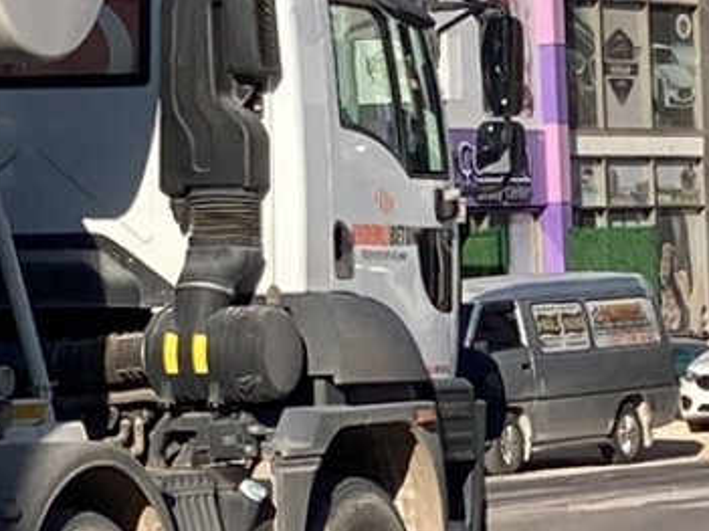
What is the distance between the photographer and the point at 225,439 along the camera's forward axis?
39.4 ft

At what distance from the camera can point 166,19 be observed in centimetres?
1225

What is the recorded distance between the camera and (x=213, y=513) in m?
11.7

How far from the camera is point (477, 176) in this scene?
44.5 ft

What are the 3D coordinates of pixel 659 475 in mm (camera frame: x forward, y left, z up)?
(32316, -3041, -2095)

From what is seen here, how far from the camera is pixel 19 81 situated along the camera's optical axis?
12.1 metres

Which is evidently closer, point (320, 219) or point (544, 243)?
point (320, 219)

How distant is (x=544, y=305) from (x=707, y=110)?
20.3 metres

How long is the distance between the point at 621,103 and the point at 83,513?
41.5 m

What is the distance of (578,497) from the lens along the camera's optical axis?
1132 inches

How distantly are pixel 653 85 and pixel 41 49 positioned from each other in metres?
42.0

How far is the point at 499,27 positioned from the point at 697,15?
4066 centimetres

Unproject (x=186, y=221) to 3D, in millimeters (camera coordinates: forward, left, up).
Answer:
(12237, 624, 165)

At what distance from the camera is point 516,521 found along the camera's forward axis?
2577 cm

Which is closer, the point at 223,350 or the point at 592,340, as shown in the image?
the point at 223,350

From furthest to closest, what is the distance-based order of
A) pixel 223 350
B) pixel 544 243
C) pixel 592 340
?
pixel 544 243 > pixel 592 340 > pixel 223 350

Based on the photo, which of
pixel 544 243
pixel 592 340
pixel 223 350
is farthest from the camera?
pixel 544 243

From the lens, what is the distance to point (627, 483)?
30857 mm

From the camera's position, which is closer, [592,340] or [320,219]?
[320,219]

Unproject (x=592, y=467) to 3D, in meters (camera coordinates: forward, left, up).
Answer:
(35.44, -2.60, -2.21)

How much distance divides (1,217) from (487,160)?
7.93ft

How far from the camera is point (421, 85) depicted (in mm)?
13516

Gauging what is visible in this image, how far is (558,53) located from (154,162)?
38.0 m
